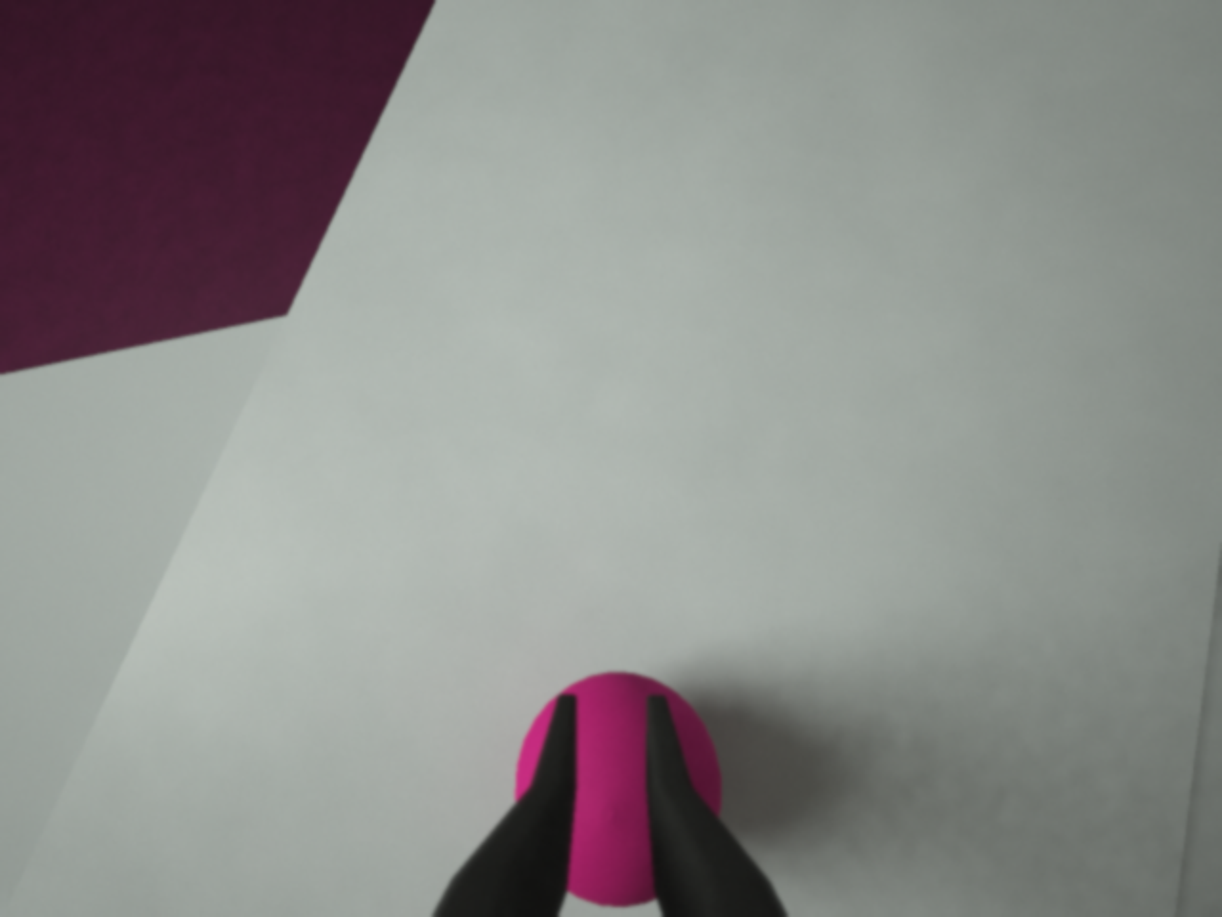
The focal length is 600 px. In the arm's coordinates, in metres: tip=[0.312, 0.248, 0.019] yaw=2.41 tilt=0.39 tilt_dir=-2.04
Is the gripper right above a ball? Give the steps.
Ball: at (619, 782)
Where the gripper would land: (623, 716)
Offset right in the image ≈ -0.001 m
Offset up in the image ≈ -0.013 m
Image right, in the arm's axes = (cos(yaw), sin(yaw)) = (cos(2.41), sin(2.41)) = (-0.744, 0.668)
Image up, in the arm's axes = (-sin(yaw), cos(yaw)) = (-0.668, -0.744)
Move = offset right × image right + offset up × image up = -0.001 × (-0.744, 0.668) + (-0.013) × (-0.668, -0.744) = (0.009, 0.009) m
New position = tip + move = (0.312, 0.248) + (0.009, 0.009) = (0.321, 0.257) m
Length of the move = √(0.009² + 0.009²) = 0.013 m
Lined up (within 0.02 m)? 0.013 < 0.02, so yes
